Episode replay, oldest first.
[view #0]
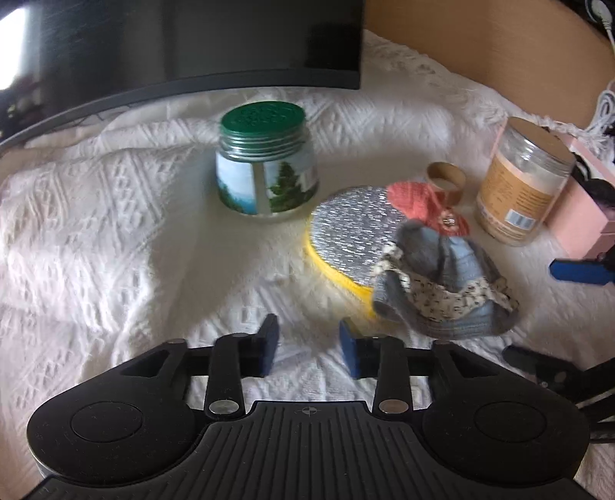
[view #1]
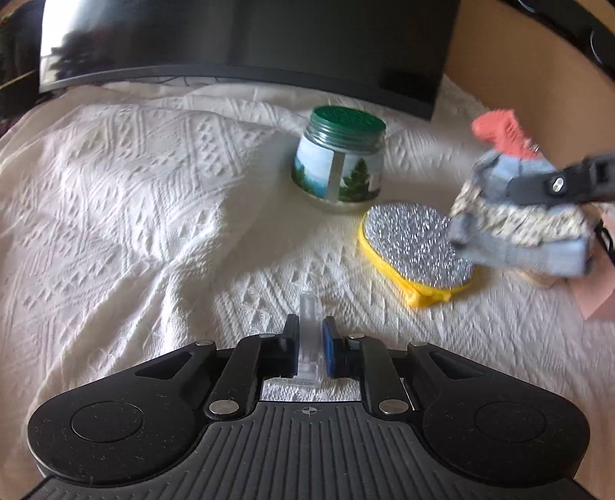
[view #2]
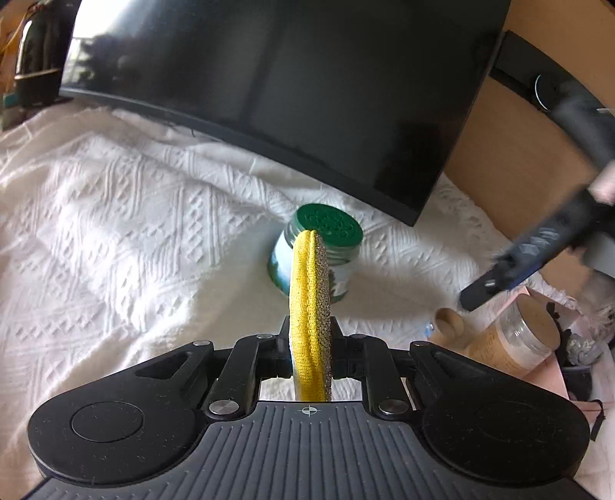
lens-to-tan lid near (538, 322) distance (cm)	20.5
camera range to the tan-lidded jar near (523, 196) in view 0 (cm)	18.3
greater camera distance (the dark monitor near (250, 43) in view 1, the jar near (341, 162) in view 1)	dark monitor
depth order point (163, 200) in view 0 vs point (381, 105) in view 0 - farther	point (381, 105) in view 0
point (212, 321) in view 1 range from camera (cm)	15.9
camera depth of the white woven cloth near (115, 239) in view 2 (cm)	22.0
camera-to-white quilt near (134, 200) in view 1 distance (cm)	19.6
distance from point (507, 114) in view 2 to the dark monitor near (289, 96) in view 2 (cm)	30.9
